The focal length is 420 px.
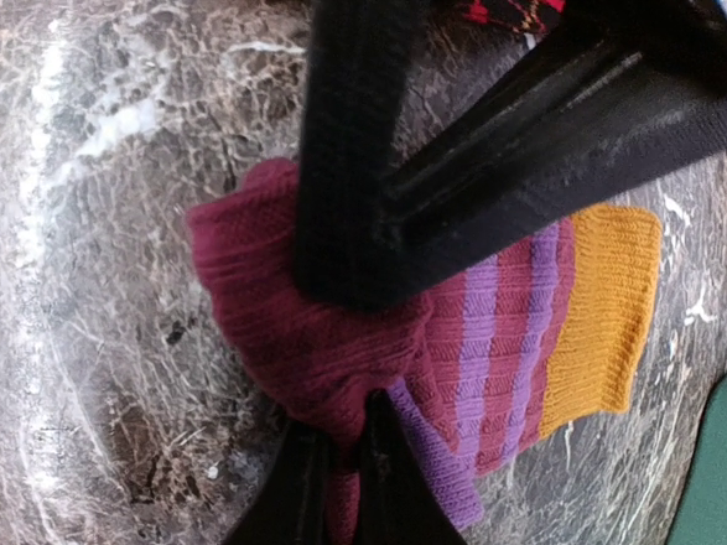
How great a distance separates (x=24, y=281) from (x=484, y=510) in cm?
15.5

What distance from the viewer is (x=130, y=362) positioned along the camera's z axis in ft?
0.261

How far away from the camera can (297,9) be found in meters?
0.088

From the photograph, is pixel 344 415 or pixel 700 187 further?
pixel 700 187

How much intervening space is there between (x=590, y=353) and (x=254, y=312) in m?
0.120

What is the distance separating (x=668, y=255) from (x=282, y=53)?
19.4 centimetres

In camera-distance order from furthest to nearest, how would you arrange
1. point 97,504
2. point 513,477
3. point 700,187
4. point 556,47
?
point 700,187 → point 513,477 → point 97,504 → point 556,47

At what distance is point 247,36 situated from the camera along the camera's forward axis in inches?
3.30

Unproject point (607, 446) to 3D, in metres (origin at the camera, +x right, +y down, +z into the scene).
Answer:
(0.114, 0.080, 0.164)

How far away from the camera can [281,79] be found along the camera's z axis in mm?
88

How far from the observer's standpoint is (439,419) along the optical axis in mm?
103

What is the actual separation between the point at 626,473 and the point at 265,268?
0.721 ft

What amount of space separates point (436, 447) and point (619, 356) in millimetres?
94

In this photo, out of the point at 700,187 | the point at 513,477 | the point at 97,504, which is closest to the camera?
the point at 97,504

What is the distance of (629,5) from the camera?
0.135 ft

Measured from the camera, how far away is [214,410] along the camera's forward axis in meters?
0.088

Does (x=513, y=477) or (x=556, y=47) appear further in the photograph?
(x=513, y=477)

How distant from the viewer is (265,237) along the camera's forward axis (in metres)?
0.067

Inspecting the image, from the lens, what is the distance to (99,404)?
0.077 meters

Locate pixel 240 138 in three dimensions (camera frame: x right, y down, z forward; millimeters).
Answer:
(-26, -29, 86)

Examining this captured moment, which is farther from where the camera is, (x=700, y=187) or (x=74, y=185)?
(x=700, y=187)

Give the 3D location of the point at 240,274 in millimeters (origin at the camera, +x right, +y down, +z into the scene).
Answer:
(-20, 0, 68)

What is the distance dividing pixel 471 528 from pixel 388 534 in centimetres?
11.0
